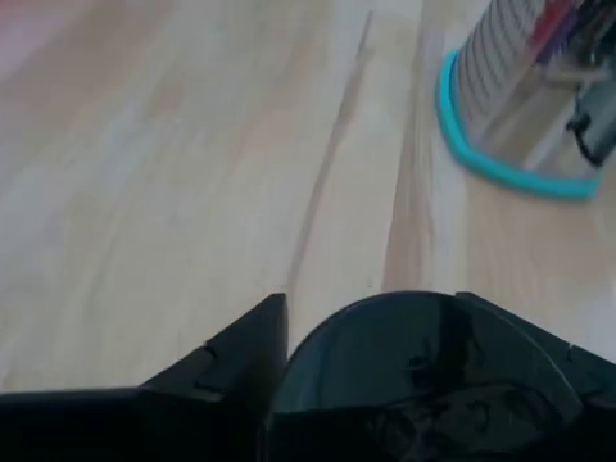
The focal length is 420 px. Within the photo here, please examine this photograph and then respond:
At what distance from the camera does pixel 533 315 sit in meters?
0.218

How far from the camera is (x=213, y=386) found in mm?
62

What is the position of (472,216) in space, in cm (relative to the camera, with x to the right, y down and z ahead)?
(10.3, -0.9, 25.3)

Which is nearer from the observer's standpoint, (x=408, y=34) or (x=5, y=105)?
(x=5, y=105)

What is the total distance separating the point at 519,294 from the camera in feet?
0.736

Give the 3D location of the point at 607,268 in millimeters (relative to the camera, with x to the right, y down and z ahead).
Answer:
(189, 24, 248)

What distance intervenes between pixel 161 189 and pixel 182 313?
7.2 cm

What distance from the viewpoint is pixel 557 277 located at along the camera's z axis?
0.776 feet

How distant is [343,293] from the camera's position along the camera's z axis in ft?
0.673

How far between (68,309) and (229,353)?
13.5cm

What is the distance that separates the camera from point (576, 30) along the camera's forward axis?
208 mm

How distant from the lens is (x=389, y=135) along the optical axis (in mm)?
283

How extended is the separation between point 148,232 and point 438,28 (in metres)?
0.338

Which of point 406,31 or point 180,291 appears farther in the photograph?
point 406,31

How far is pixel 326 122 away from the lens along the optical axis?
27.8 centimetres

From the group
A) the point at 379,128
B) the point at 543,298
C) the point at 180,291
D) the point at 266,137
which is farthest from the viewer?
the point at 379,128

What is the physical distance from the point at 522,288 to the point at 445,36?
0.877 feet
